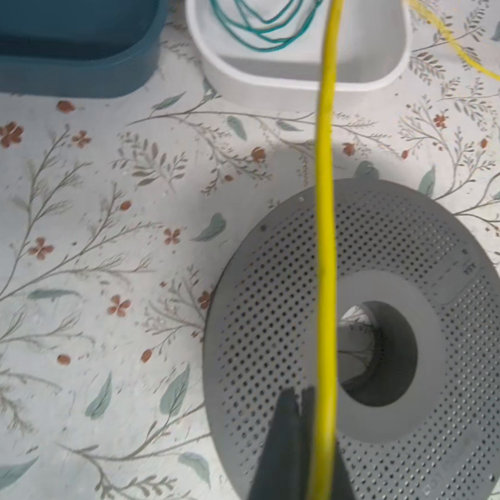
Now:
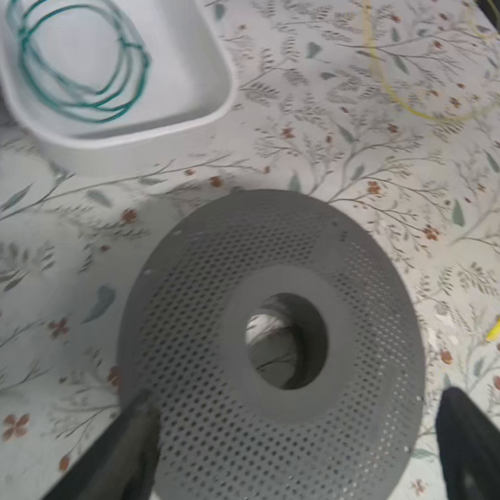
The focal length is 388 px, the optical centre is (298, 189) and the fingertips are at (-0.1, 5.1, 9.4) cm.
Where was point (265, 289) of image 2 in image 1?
[368, 291]
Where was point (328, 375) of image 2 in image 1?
[403, 407]
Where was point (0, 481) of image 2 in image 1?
[97, 346]
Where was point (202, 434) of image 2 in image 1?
[261, 399]
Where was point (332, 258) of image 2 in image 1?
[448, 288]
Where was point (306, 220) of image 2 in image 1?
[434, 236]
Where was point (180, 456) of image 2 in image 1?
[236, 408]
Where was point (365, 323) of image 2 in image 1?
[460, 372]
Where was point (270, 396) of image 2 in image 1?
[338, 400]
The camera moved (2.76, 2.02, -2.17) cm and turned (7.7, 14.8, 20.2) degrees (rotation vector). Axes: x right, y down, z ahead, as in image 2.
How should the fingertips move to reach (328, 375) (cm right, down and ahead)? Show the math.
In image 1: (403, 407)
Lens distortion: small, but non-square pixels can throw off triangulation
Depth ≈ 24.4 cm
Right of the camera ≈ 1.9 cm
Down from the camera ≈ 11.0 cm
Offset = (right, down, depth) - fingertips = (1.9, 11.0, 24.4) - (-0.1, 5.1, 9.4) = (2.0, 5.9, 15.0) cm
Would the fingertips close on that exact spot? no
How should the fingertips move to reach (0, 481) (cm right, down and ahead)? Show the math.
In image 1: (97, 346)
Lens distortion: small, but non-square pixels can throw off triangulation
Depth ≈ 22.0 cm
Right of the camera ≈ -17.0 cm
Down from the camera ≈ 15.6 cm
Offset = (right, down, depth) - fingertips = (-17.0, 15.6, 22.0) - (-0.1, 5.1, 9.4) = (-16.9, 10.5, 12.6) cm
Would the fingertips close on that exact spot? no
